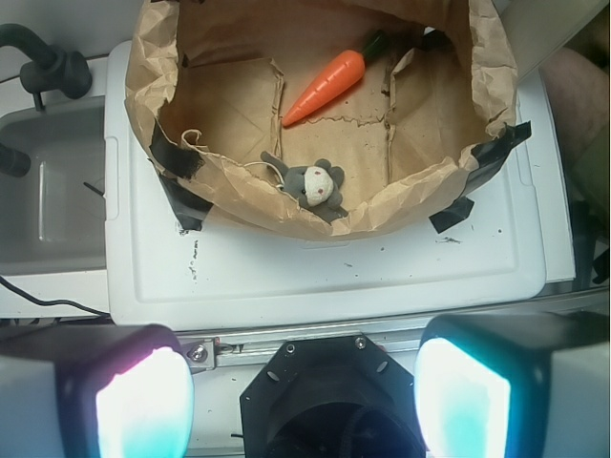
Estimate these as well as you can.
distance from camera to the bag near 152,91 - 189 millimetres
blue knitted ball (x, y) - not in the image
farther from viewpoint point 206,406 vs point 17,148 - point 17,148
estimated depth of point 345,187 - 298 millimetres
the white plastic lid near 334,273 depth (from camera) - 288 millimetres
